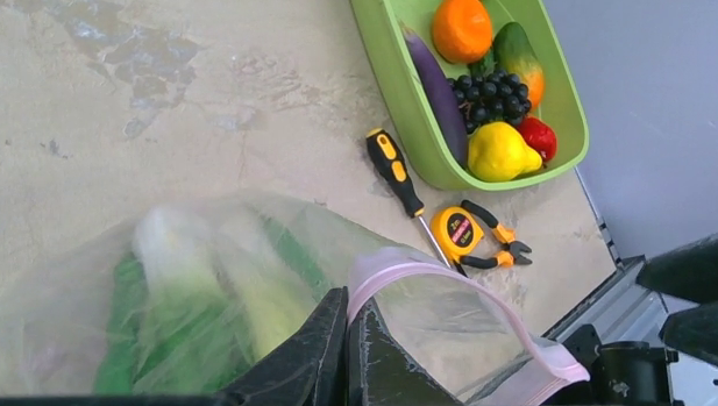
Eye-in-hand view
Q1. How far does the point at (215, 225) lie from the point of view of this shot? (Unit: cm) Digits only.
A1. 43.0

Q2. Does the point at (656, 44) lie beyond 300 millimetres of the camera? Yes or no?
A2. Yes

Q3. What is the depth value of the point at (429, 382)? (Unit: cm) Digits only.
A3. 8.1

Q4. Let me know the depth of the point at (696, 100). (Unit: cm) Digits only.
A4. 65.3

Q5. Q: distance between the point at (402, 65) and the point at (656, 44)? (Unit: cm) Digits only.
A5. 40.2

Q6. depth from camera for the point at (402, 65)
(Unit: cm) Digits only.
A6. 51.2

